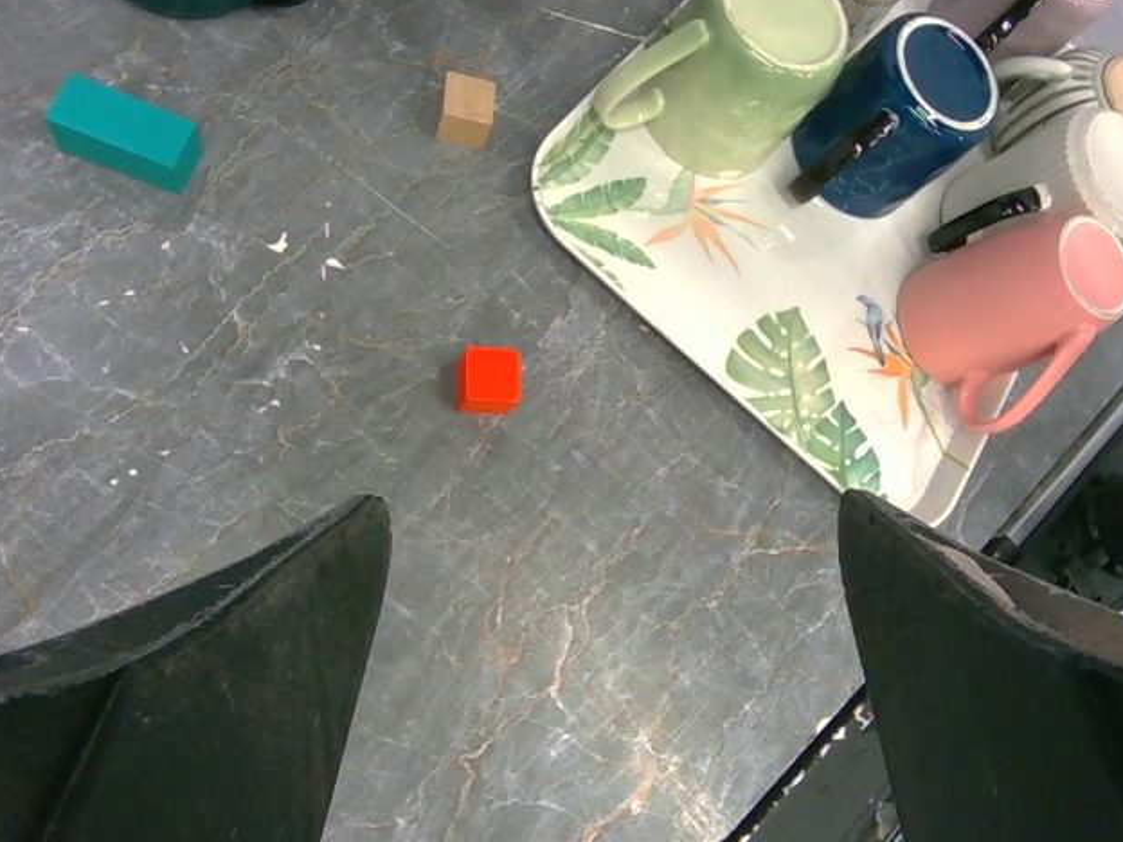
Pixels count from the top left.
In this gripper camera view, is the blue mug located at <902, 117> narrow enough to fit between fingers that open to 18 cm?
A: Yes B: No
A
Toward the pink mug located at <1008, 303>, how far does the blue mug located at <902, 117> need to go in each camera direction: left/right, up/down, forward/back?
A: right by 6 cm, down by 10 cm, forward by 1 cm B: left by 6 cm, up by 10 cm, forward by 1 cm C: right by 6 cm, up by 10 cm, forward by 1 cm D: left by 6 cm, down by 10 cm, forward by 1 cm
A
